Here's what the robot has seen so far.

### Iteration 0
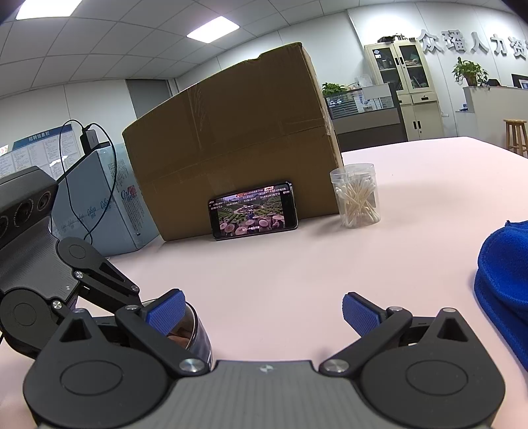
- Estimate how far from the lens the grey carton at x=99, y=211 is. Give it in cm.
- 59.1 cm
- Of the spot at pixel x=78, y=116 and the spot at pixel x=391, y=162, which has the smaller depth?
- the spot at pixel x=391, y=162
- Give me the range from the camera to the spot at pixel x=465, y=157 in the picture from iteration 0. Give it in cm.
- 46.5 cm

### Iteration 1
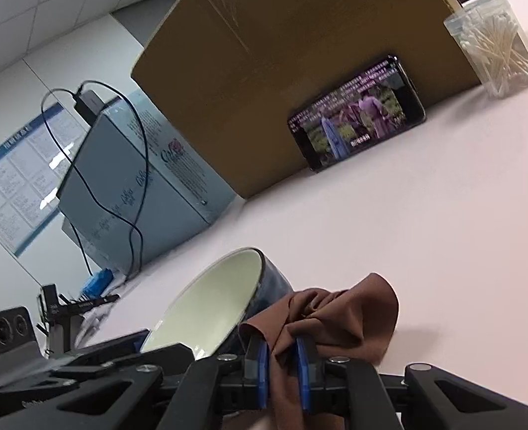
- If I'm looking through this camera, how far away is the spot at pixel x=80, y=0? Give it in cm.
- 282.9 cm
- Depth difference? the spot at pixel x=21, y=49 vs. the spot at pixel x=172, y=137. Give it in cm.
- 199.7 cm
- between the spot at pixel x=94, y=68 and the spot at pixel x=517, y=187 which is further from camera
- the spot at pixel x=94, y=68

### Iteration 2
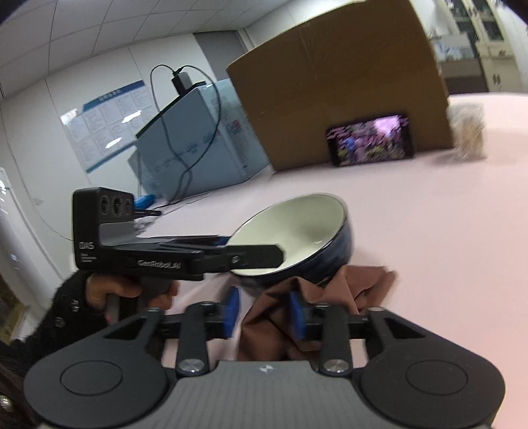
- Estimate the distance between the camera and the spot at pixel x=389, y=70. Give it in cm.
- 31.2 cm

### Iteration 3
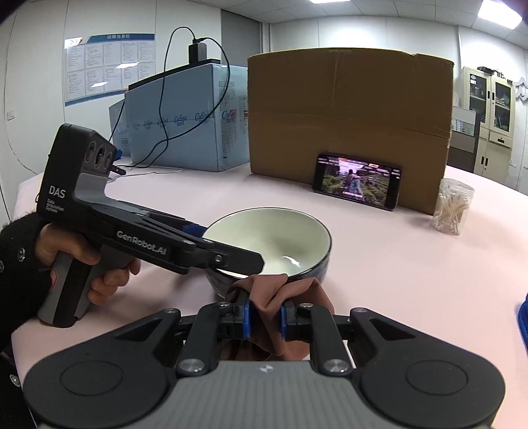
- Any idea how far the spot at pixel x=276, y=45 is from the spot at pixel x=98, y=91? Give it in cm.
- 319.9 cm
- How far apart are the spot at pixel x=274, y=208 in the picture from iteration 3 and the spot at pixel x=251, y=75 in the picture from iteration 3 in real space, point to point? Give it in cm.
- 39.7 cm
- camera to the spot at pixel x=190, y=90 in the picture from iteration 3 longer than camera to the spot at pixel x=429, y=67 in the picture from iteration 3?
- yep
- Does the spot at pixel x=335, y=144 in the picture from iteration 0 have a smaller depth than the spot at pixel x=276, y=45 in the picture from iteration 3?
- yep
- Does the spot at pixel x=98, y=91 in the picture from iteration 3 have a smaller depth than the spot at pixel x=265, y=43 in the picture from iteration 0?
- yep
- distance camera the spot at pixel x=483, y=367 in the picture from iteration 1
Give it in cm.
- 11.9 cm
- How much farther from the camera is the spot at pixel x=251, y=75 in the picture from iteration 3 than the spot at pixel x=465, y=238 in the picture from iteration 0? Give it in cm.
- 26.9 cm
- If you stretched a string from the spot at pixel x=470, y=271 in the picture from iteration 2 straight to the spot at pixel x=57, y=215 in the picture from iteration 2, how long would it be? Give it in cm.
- 307.4 cm
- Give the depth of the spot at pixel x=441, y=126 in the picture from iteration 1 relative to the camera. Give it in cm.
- 31.6 cm
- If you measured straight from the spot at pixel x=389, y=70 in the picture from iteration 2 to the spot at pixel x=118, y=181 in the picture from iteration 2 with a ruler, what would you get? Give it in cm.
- 294.3 cm
